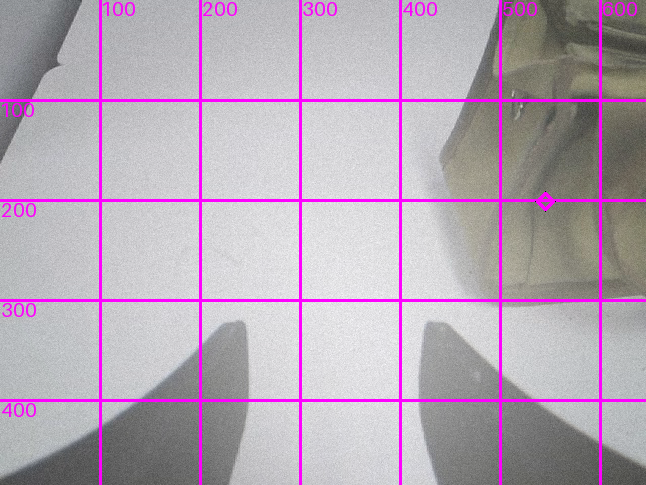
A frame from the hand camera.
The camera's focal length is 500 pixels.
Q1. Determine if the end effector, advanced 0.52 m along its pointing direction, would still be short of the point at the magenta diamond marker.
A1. no

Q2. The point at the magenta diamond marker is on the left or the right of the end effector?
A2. To reach the point at the magenta diamond marker, the hand has to go right.

